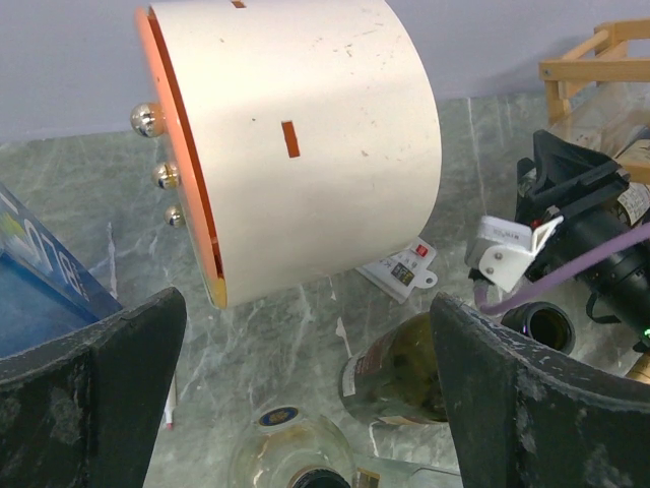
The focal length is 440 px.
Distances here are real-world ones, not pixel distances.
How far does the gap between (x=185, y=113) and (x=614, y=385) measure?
9.36 inches

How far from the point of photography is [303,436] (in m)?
0.273

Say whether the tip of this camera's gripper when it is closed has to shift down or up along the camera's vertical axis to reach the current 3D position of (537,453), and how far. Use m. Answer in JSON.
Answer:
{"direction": "down", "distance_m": 0.018}

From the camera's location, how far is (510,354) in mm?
90

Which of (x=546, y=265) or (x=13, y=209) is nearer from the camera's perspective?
(x=13, y=209)

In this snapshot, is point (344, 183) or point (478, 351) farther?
point (344, 183)

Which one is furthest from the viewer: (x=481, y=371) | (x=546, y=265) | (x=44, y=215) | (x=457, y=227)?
(x=457, y=227)

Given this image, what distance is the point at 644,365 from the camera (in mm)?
443

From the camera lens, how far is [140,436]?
0.367 feet

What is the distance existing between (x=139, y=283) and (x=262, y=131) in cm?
27.1

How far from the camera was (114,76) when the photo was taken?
0.457m

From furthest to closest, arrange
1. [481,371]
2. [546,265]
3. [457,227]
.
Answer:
[457,227] > [546,265] > [481,371]

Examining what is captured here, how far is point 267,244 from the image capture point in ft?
0.934

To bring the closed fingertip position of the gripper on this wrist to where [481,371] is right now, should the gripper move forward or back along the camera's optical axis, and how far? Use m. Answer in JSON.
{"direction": "back", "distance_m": 0.048}

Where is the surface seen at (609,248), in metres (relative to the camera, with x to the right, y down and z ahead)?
(0.207, 0.003, 0.317)

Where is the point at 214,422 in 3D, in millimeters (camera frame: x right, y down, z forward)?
(-105, 171, 416)

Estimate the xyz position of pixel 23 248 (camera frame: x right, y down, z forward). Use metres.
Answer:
(-0.147, 0.002, 0.211)

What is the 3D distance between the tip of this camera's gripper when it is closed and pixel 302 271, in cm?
17.8

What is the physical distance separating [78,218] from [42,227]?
0.740ft

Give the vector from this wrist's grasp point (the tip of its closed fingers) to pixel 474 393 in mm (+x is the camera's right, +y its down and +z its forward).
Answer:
(43, 18, -44)

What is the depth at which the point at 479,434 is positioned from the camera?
0.102 meters

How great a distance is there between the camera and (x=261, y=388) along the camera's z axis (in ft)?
1.428

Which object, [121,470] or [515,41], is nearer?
[121,470]

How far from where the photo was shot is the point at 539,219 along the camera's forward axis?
362 mm

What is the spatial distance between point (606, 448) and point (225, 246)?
0.772 ft

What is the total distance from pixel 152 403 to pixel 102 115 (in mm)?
471

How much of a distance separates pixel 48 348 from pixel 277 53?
233 millimetres
